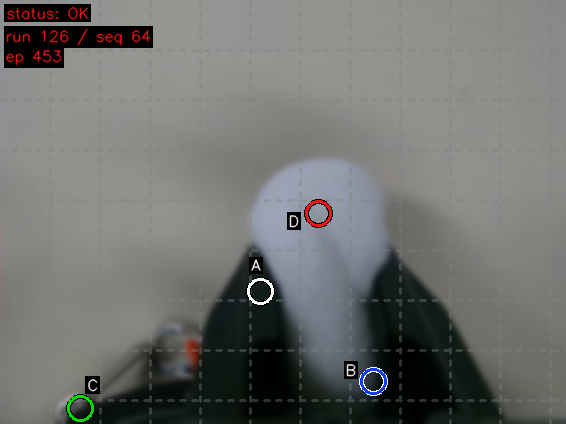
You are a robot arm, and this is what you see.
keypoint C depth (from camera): 100 millimeters
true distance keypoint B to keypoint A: 26 millimeters
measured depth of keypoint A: 64 millimeters
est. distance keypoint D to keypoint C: 91 millimeters
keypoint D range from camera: 70 millimeters
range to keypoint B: 61 millimeters
